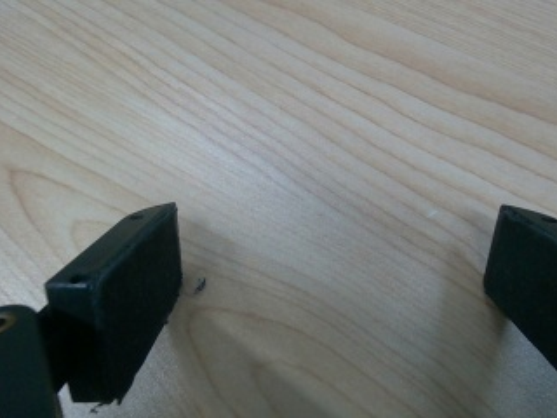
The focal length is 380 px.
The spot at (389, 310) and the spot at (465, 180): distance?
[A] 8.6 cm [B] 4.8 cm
B
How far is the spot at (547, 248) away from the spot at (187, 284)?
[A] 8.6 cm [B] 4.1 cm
A
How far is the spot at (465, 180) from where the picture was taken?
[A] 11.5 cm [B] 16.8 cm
A
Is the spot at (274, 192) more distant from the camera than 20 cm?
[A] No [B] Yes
A
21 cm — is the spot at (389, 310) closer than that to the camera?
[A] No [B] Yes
B
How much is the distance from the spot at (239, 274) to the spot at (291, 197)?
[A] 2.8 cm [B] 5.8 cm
A
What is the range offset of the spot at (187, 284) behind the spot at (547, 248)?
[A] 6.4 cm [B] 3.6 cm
B
